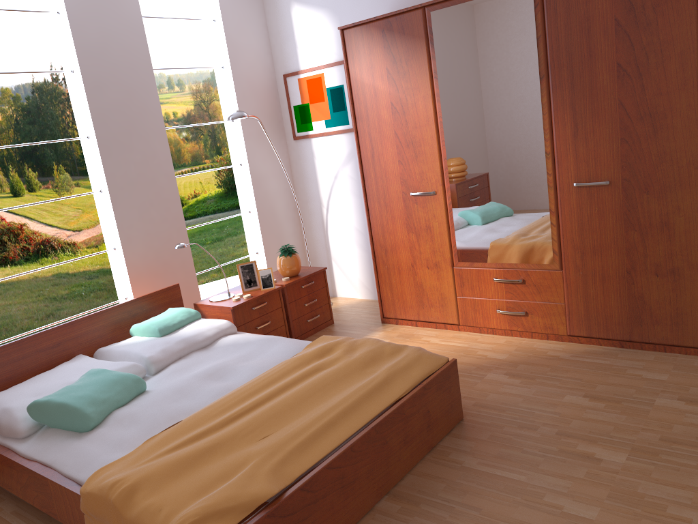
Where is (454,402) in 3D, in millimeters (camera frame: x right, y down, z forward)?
(477, 630, 2718)

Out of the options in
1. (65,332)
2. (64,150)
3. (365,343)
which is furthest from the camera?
(64,150)

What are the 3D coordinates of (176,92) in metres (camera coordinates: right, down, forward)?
(-1.75, -1.72, 6.13)

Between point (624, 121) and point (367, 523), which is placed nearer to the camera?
point (367, 523)

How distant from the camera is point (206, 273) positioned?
6.50 metres

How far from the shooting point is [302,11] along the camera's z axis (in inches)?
179

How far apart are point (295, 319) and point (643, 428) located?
2.28m

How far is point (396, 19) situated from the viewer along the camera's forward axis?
358 centimetres

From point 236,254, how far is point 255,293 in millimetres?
2846

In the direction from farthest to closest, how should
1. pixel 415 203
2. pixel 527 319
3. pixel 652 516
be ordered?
1. pixel 415 203
2. pixel 527 319
3. pixel 652 516

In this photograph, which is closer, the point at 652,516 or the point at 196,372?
the point at 652,516

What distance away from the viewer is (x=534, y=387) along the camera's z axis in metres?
2.98

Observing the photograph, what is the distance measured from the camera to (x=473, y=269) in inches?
146

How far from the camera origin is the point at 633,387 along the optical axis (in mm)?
2838

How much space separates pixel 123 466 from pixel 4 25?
4.61m

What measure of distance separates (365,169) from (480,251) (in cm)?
95

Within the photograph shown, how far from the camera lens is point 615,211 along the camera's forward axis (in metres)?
3.11

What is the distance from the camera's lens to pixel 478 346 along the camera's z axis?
359 centimetres

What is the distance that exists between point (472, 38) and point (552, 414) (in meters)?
2.02

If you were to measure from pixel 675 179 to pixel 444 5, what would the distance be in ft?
5.05

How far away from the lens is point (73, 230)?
18.6 feet

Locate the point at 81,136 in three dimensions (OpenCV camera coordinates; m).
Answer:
(-1.68, -0.79, 3.79)

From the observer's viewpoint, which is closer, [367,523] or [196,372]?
[367,523]
